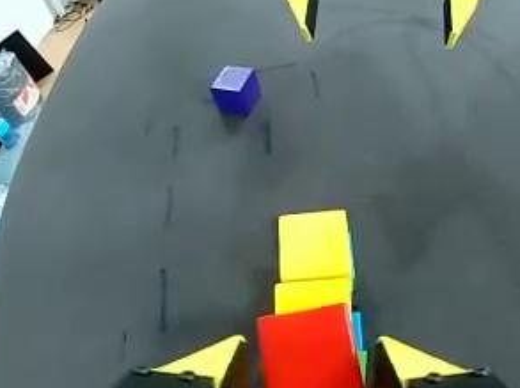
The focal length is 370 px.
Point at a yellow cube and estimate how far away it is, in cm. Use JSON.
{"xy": [315, 247], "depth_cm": 15.9}
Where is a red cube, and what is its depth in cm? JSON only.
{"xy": [311, 365], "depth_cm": 10.6}
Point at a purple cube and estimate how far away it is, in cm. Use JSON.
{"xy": [235, 87], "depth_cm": 30.0}
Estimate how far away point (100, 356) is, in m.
0.23
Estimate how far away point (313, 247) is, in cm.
15.9
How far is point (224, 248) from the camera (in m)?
0.26
